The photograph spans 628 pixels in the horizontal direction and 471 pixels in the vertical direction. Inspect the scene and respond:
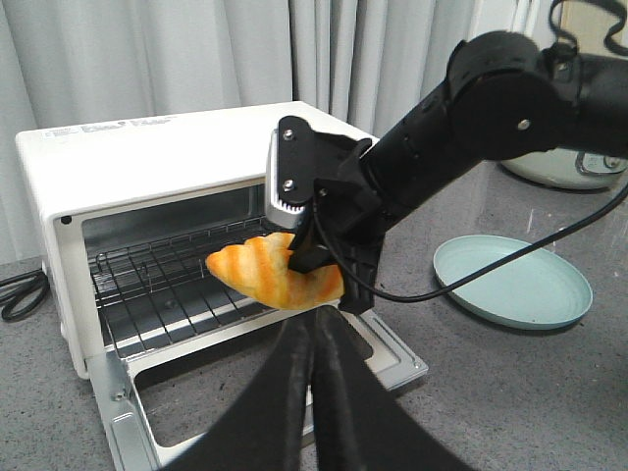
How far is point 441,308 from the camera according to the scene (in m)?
0.61

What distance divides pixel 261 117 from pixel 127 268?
0.25 m

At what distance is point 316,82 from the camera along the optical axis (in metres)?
0.81

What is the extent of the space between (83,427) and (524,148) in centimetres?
42.7

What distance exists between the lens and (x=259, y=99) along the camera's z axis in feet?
2.53

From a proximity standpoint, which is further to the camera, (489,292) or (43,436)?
(489,292)

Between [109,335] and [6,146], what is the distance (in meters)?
0.28

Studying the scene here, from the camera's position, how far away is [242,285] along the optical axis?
0.43 m

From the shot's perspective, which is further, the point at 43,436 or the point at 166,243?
the point at 166,243

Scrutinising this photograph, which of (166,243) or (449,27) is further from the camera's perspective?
(449,27)

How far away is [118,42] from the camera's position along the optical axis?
0.63 m

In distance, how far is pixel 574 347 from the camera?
0.56 m

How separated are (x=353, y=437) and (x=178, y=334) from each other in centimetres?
45.2

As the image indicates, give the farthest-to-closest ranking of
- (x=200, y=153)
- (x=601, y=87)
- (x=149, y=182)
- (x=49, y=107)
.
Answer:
(x=49, y=107)
(x=200, y=153)
(x=149, y=182)
(x=601, y=87)

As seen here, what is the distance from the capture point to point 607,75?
0.26 metres

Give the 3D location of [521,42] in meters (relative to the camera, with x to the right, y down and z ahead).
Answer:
(0.115, -0.096, 0.272)

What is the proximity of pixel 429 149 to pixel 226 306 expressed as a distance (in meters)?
0.31

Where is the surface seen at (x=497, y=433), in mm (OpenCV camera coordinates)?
(171, 203, 457)

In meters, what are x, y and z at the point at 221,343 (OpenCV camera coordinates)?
(-0.102, 0.140, 0.532)

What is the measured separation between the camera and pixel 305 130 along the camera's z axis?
13.02 inches

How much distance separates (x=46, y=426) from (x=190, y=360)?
13.7cm

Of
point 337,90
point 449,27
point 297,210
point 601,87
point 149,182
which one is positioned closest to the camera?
point 601,87

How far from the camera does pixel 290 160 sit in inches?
12.63
